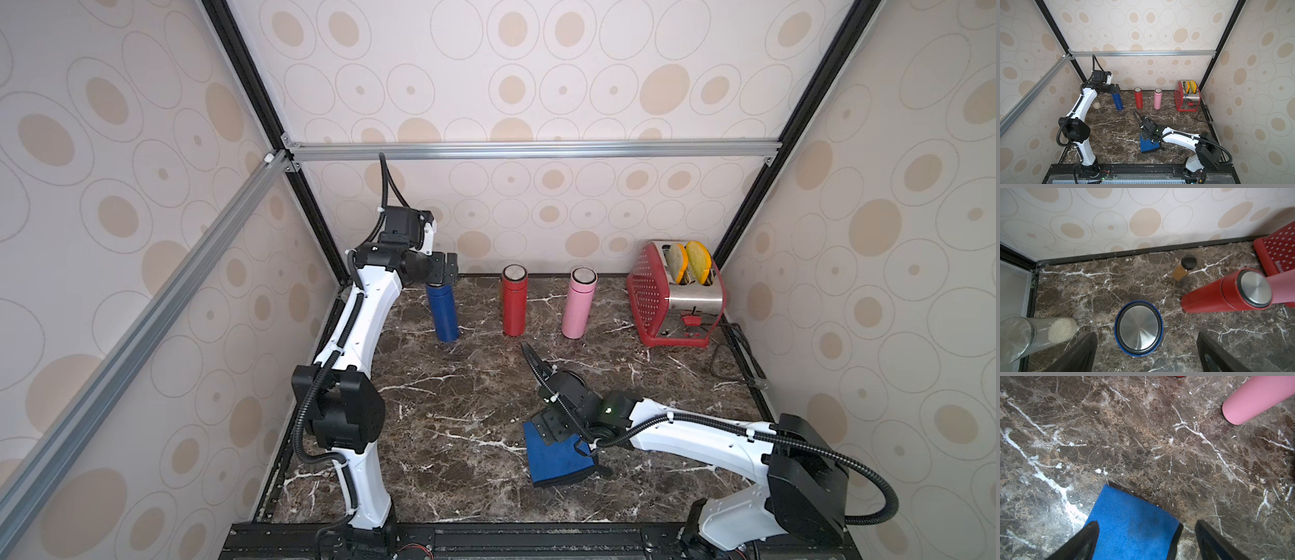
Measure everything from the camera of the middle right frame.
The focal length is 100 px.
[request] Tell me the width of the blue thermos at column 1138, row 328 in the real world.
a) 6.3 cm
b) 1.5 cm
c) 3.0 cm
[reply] a)
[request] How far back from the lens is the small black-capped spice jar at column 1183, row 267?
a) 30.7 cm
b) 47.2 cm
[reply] a)
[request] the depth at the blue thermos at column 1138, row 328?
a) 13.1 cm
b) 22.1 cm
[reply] a)
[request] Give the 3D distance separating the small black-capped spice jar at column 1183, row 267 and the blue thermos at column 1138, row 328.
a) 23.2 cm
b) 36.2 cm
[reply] a)
